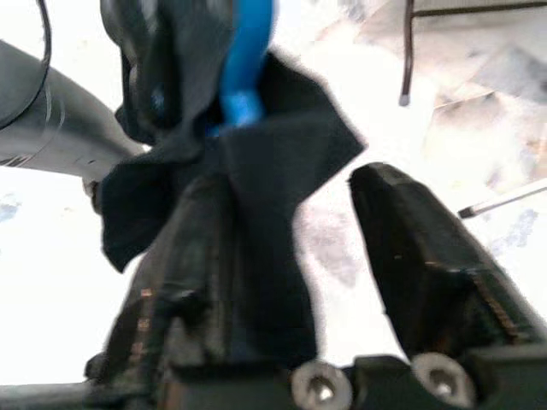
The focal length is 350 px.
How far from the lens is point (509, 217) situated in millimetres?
853

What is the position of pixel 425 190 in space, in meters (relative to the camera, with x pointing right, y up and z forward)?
(0.034, 0.002, 0.076)

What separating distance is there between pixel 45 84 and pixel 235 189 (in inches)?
10.55

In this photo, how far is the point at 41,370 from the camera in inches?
28.53

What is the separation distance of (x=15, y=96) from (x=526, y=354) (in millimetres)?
315

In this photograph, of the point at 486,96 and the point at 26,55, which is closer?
the point at 26,55

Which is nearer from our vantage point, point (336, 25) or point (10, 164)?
point (10, 164)

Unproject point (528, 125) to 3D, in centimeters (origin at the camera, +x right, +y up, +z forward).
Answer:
(71.3, 20.7, 95.2)

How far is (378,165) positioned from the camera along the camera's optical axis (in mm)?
88

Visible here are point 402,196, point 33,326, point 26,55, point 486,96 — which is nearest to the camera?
point 402,196

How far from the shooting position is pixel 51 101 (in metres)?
0.28

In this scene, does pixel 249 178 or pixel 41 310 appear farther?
pixel 41 310

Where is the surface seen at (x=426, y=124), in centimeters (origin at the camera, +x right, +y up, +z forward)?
(42.2, 20.9, 94.5)

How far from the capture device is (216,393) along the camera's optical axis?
5.6cm

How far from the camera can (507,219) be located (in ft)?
2.79

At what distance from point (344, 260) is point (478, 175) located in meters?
0.43

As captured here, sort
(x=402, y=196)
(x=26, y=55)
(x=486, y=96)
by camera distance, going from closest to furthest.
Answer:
(x=402, y=196) < (x=26, y=55) < (x=486, y=96)

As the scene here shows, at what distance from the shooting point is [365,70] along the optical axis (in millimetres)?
1009

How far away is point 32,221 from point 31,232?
0.03 m

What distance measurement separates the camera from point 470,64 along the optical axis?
102.4cm

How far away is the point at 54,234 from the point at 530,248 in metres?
1.15

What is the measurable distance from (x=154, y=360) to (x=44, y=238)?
3.020ft

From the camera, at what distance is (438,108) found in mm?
964
